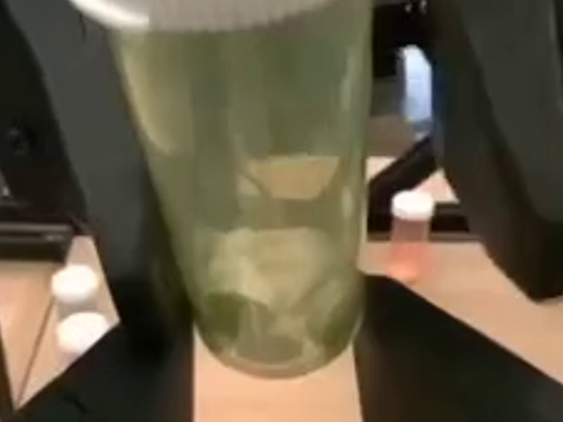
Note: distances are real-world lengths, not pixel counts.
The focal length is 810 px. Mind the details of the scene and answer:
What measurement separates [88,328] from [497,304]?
27.9 centimetres

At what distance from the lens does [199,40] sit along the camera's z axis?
0.232ft

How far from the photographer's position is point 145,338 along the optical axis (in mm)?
85

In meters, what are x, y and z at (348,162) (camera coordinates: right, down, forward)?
(0.007, -0.005, 0.088)

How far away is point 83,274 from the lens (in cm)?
46.5

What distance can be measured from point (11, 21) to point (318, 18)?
7.2cm

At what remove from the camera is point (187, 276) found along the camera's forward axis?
3.91 inches

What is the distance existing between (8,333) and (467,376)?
0.544m

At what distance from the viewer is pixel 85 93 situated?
0.371 ft

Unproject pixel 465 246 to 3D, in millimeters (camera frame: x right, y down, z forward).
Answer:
(132, 26, 609)

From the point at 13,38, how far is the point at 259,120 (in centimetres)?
6.6

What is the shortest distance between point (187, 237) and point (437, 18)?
58mm

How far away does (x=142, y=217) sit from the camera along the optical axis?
0.325ft

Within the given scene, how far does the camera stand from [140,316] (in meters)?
0.090

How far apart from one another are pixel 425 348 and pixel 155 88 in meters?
0.038

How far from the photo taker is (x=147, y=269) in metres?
0.094

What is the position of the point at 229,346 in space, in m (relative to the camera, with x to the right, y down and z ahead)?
(-0.007, 0.017, 0.104)

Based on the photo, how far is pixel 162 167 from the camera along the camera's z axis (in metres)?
0.086
